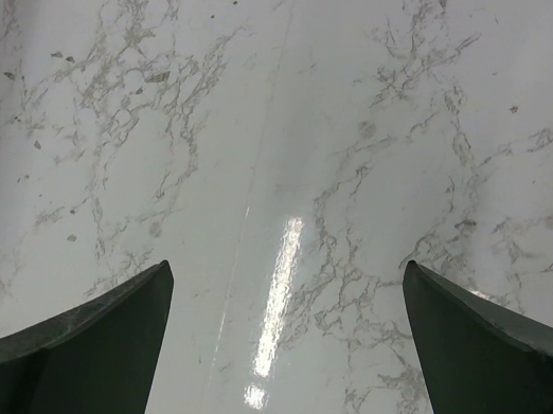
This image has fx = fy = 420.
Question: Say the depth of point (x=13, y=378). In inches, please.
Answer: About 2.6 inches

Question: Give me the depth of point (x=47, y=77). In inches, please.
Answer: About 16.5 inches

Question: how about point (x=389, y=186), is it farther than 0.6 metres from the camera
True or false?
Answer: False

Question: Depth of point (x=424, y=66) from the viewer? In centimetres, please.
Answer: About 29.1 centimetres

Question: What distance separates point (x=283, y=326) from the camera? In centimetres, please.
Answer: About 30.9 centimetres

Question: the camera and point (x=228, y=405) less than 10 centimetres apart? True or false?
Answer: False

